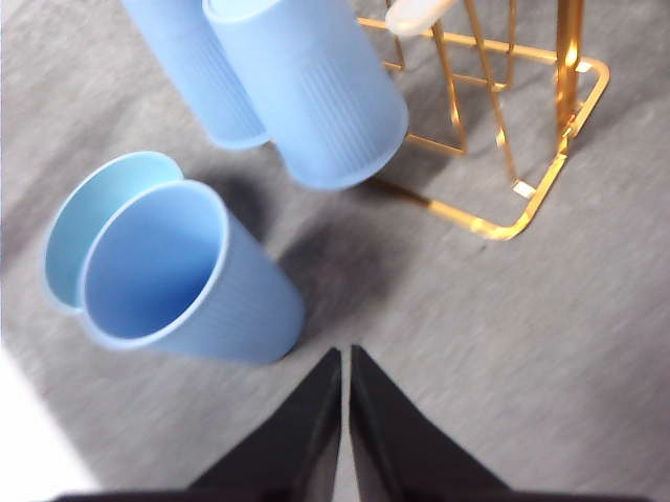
Question: Camera-to-pixel column 154, row 48 range? In millimetres, please. Roughly is fine.
Answer: 274

Question: Is it the case that pixel column 123, row 405 is closer to the camera than pixel column 359, row 457? Answer yes or no.
Answer: no

Question: Which is closer: pixel column 461, row 129, pixel column 328, row 71?
Answer: pixel column 328, row 71

Question: At what distance from the camera does the cup at column 172, row 273 appear? In millimetres, please. Roughly is fine.
Answer: 285

Question: Which one's further back, pixel column 503, row 345 or pixel column 73, row 457?
Answer: pixel column 73, row 457

Question: Roughly how far is the cup at column 172, row 273 from pixel column 461, row 129 in the actual scene? In millimetres, please. Roughly is fine.
Answer: 206

